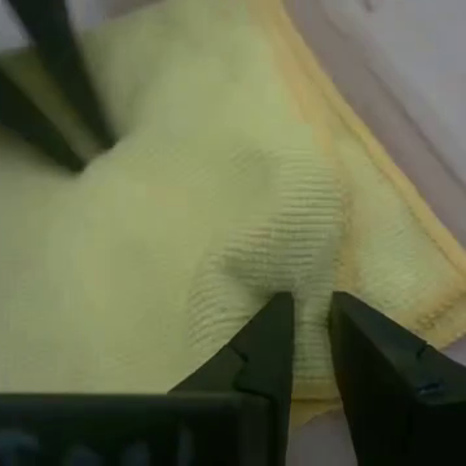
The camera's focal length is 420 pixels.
The yellow towel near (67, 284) sideways from the fingers: how far, in inches? -> Left by 2.8 inches.
Approach-axis distance from fingertips to the yellow towel, please. Report lengths in inches. -> 0.6 inches.
